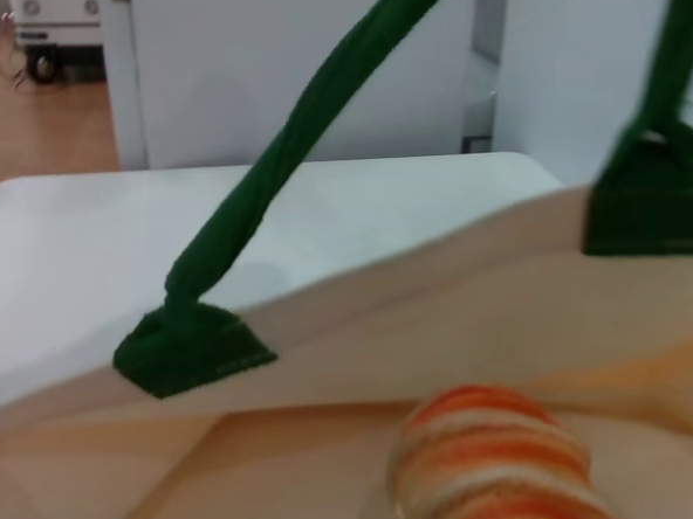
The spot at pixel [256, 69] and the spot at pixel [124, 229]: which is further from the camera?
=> The spot at pixel [256, 69] is further away.
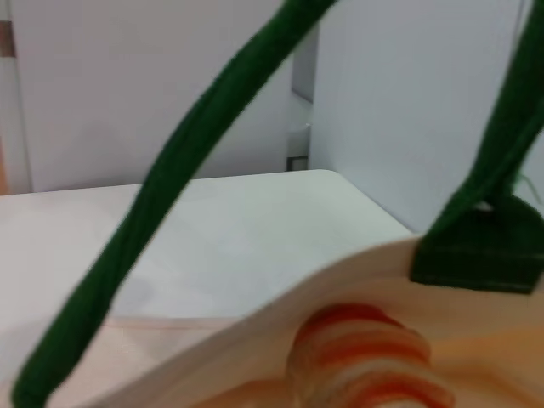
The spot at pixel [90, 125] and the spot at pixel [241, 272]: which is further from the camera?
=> The spot at pixel [90, 125] is further away.
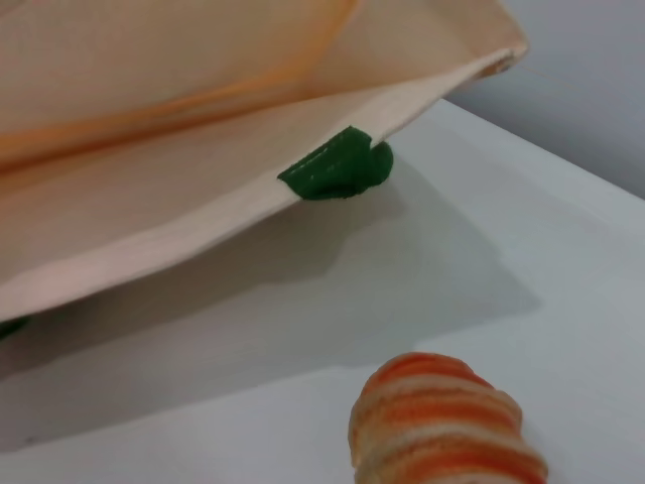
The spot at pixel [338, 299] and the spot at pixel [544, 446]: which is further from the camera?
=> The spot at pixel [338, 299] is further away.
